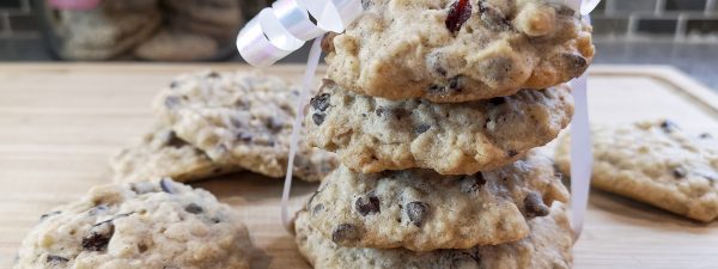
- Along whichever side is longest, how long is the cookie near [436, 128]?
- 75 mm
